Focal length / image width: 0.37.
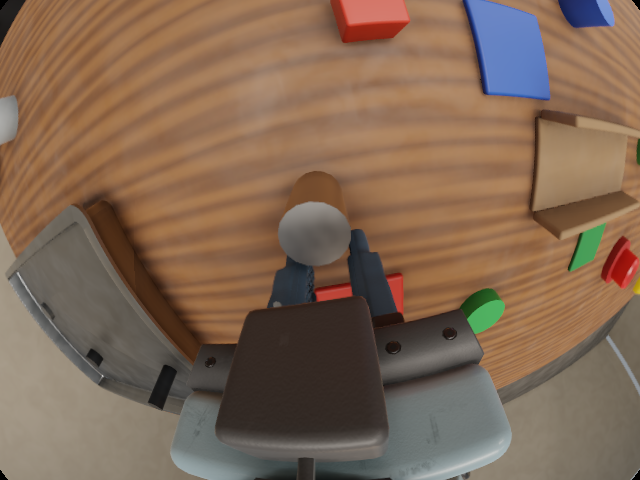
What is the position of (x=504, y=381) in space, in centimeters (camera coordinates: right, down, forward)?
(45.1, 34.6, 38.2)

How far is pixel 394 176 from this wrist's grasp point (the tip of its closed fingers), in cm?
7.1

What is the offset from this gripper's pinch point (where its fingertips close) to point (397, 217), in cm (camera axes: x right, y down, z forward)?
(5.3, -2.6, 1.7)

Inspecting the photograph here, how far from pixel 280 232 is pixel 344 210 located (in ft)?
0.111

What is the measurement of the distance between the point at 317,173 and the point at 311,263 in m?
0.063

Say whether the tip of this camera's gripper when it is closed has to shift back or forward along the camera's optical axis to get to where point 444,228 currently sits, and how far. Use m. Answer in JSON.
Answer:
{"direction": "forward", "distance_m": 0.021}

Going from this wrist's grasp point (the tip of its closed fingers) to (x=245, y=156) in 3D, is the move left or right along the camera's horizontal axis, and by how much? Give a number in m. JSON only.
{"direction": "left", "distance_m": 0.059}

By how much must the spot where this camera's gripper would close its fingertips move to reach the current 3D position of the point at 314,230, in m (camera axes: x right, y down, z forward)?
(-0.009, -0.013, -0.044)

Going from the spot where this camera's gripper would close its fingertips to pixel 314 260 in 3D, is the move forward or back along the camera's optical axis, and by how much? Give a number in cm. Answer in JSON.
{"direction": "back", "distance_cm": 3.5}

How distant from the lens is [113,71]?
0.350ft

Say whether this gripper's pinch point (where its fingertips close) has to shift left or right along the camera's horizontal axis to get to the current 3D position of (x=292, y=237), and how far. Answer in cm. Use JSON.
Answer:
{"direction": "left", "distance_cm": 2.0}

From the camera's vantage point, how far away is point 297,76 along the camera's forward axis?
126mm

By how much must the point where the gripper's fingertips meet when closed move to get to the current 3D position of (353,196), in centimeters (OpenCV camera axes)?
(1.7, -4.0, 1.0)

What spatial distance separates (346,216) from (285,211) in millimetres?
30

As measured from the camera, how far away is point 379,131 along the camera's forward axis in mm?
143

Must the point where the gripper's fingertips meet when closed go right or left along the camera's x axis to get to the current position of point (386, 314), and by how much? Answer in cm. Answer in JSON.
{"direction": "right", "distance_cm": 1.8}

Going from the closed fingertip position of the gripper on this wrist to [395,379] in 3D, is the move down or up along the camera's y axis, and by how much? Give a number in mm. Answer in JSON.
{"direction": "down", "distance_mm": 28}

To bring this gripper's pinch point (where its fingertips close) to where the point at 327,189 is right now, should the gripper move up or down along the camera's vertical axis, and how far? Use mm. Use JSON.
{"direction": "up", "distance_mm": 36}

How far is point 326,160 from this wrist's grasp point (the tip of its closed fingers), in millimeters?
62

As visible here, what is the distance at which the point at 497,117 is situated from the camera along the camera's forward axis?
0.129m
